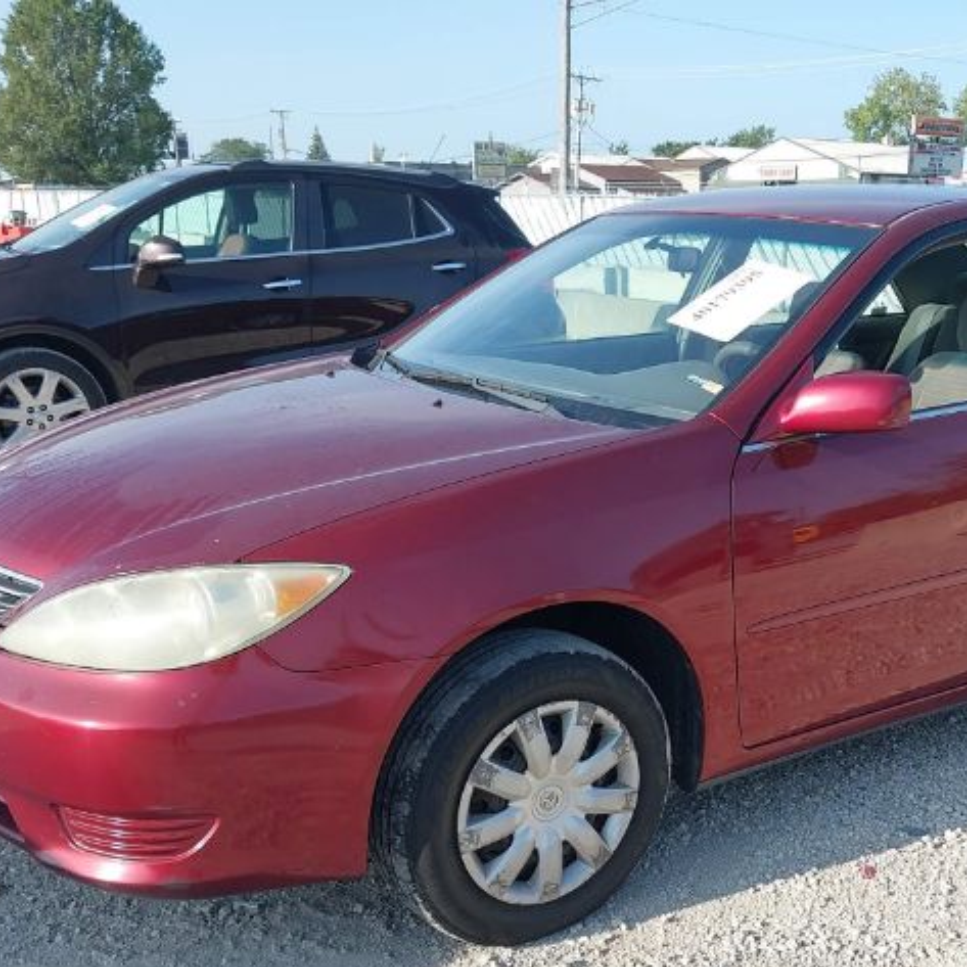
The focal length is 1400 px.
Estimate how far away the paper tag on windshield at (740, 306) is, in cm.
374.6
